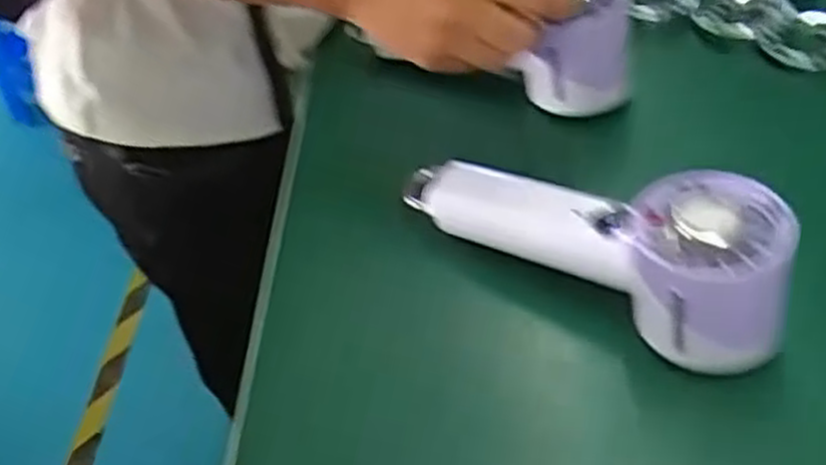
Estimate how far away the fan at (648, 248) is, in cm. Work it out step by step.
Edges: (402, 195), (792, 268)
Actual size: about 18.9 cm
Apparent size = sqrt((792 - 402)^2 + (268 - 195)^2) = 397 px
Focal length: about 790 px
Depth = focal length * actual size / apparent size = 790 * 18.9 / 397 = 37.6 cm
